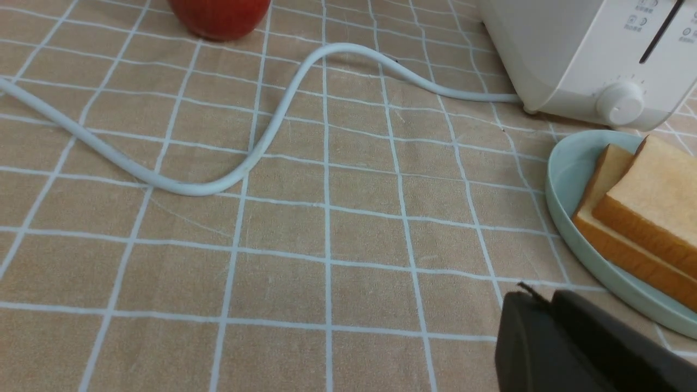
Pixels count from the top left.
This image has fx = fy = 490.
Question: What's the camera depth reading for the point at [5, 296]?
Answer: Seen from the camera, the point at [5, 296] lies at a depth of 20.1 cm.

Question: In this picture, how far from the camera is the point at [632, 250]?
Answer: The point at [632, 250] is at a depth of 31.1 cm.

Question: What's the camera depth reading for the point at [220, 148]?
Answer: From the lens, the point at [220, 148] is about 29.8 cm away.

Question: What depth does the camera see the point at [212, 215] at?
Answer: In this image, the depth of the point at [212, 215] is roughly 26.2 cm.

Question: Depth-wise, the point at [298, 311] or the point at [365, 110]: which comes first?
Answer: Between the point at [298, 311] and the point at [365, 110], the lens is nearest to the point at [298, 311].

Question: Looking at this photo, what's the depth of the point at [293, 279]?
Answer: The point at [293, 279] is at a depth of 25.0 cm.

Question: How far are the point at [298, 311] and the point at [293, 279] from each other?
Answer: The segment joining the point at [298, 311] and the point at [293, 279] has a length of 1.9 cm.

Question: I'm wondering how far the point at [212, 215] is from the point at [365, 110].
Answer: The vector from the point at [365, 110] to the point at [212, 215] has a length of 15.6 cm.

